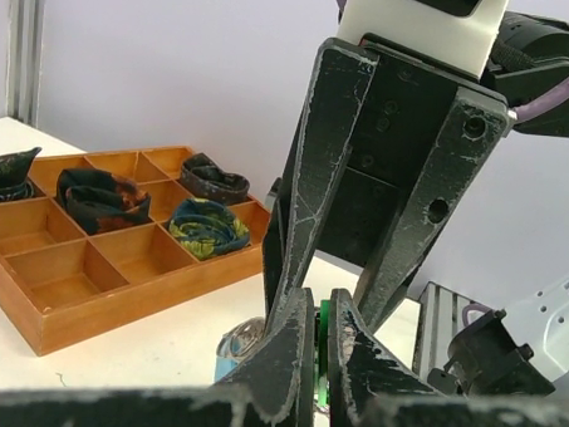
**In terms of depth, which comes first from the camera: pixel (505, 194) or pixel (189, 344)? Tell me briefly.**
pixel (189, 344)

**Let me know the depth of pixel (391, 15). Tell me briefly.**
Close to 17.6 cm.

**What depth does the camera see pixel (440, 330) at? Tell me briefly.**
Depth: 66.1 cm.

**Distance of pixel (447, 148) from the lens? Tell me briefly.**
Roughly 17.4 cm.

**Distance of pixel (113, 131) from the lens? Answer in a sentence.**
Its depth is about 83.8 cm.

